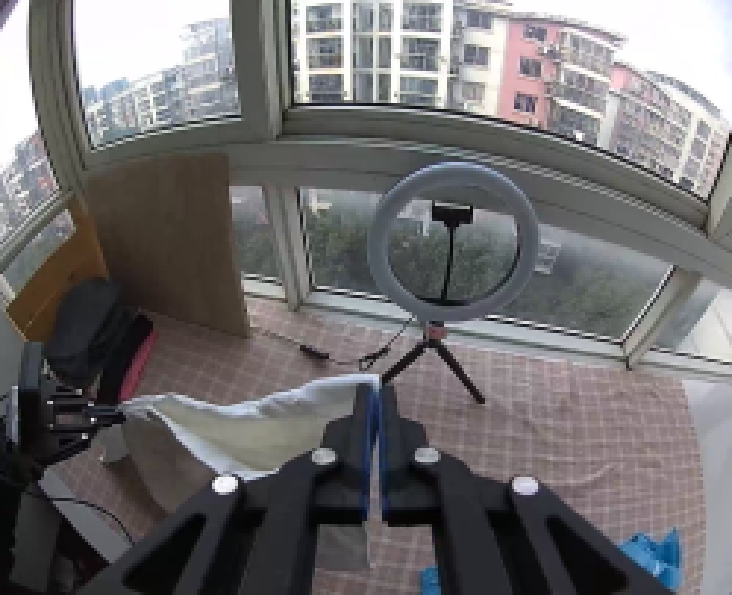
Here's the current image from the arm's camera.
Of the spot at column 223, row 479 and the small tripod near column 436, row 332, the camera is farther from the small tripod near column 436, row 332.
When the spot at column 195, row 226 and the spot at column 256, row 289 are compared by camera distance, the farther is the spot at column 256, row 289.
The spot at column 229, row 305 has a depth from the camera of 66.3 cm.
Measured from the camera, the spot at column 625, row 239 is 40.7 cm away.
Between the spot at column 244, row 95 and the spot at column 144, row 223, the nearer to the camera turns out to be the spot at column 244, row 95.
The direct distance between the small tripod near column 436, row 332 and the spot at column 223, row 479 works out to 47.2 cm.
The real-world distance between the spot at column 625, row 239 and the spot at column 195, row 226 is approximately 80.2 cm.
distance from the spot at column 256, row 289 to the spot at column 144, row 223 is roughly 33.9 cm
